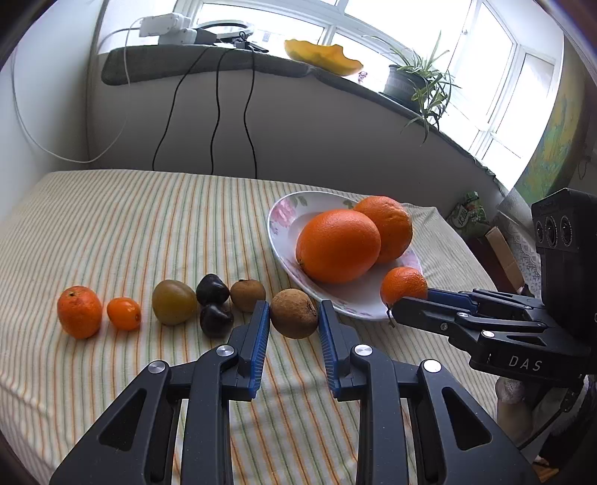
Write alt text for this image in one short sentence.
Black robot grippers reach toward assorted fruit and a white plate on a striped cloth near a window.
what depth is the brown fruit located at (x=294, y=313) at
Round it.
~4 inches
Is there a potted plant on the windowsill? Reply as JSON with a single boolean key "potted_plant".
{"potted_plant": true}
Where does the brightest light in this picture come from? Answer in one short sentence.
The brightest light comes from the windows at the top of the picture.
